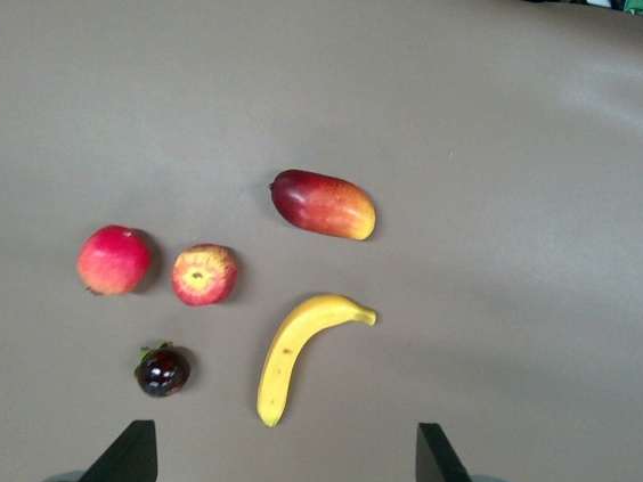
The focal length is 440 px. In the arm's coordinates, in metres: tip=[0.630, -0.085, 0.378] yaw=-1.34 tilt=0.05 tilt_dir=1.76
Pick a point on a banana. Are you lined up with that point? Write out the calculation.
Banana: at (284, 351)
Spot straight below the gripper: (319, 306)
Gap right in the picture ≈ -0.042 m
Gap up in the picture ≈ -0.051 m
Picture right, in the arm's axes = (cos(yaw), sin(yaw)) = (cos(-1.34), sin(-1.34)) = (0.229, -0.973)
Picture up, in the arm's axes = (-sin(yaw), cos(yaw)) = (0.973, 0.229)
Move = gap right × picture right + gap up × picture up = -0.042 × (0.229, -0.973) + (-0.051) × (0.973, 0.229) = (-0.059, 0.029) m
Goal = tip + move = (0.630, -0.085) + (-0.059, 0.029) = (0.571, -0.056) m
Distance to move = √((-0.059)² + 0.029²) = 0.066 m
Lined up (within 0.02 m)? 0.066 ≥ 0.02, so no
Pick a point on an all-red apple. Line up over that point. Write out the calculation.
All-red apple: at (113, 260)
Spot straight below the gripper: (319, 306)
Gap right in the picture ≈ -0.223 m
Gap up in the picture ≈ 0.060 m
Picture right, in the arm's axes = (cos(yaw), sin(yaw)) = (cos(-1.34), sin(-1.34)) = (0.229, -0.973)
Picture up, in the arm's axes = (-sin(yaw), cos(yaw)) = (0.973, 0.229)
Move = gap right × picture right + gap up × picture up = -0.223 × (0.229, -0.973) + 0.060 × (0.973, 0.229) = (0.007, 0.231) m
Goal = tip + move = (0.630, -0.085) + (0.007, 0.231) = (0.637, 0.146) m
Distance to move = √(0.007² + 0.231²) = 0.231 m
Lined up already (within 0.02 m)? 0.231 ≥ 0.02, so no
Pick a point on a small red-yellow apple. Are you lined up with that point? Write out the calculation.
Small red-yellow apple: at (204, 275)
Spot straight below the gripper: (319, 306)
Gap right in the picture ≈ -0.124 m
Gap up in the picture ≈ 0.040 m
Picture right, in the arm's axes = (cos(yaw), sin(yaw)) = (cos(-1.34), sin(-1.34)) = (0.229, -0.973)
Picture up, in the arm's axes = (-sin(yaw), cos(yaw)) = (0.973, 0.229)
Move = gap right × picture right + gap up × picture up = -0.124 × (0.229, -0.973) + 0.040 × (0.973, 0.229) = (0.011, 0.130) m
Goal = tip + move = (0.630, -0.085) + (0.011, 0.130) = (0.641, 0.045) m
Distance to move = √(0.011² + 0.130²) = 0.130 m
Lined up (within 0.02 m)? 0.130 ≥ 0.02, so no
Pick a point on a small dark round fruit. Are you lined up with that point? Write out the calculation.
Small dark round fruit: at (162, 370)
Spot straight below the gripper: (319, 306)
Gap right in the picture ≈ -0.187 m
Gap up in the picture ≈ -0.073 m
Picture right, in the arm's axes = (cos(yaw), sin(yaw)) = (cos(-1.34), sin(-1.34)) = (0.229, -0.973)
Picture up, in the arm's axes = (-sin(yaw), cos(yaw)) = (0.973, 0.229)
Move = gap right × picture right + gap up × picture up = -0.187 × (0.229, -0.973) + (-0.073) × (0.973, 0.229) = (-0.114, 0.165) m
Goal = tip + move = (0.630, -0.085) + (-0.114, 0.165) = (0.516, 0.080) m
Distance to move = √((-0.114)² + 0.165²) = 0.201 m
Lined up (within 0.02 m)? 0.201 ≥ 0.02, so no
